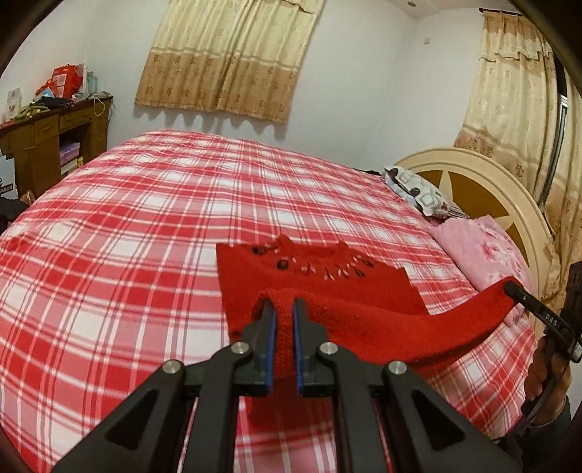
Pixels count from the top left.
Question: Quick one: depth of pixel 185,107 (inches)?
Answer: Looks like 63.1 in.

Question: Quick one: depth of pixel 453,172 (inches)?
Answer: Looks like 44.3 in.

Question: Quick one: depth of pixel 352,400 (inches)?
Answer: Looks like 2.0 in.

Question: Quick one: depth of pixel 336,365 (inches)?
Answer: Looks like 2.7 in.

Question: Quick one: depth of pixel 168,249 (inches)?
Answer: Looks like 14.0 in.

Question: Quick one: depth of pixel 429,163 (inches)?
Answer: Looks like 52.8 in.

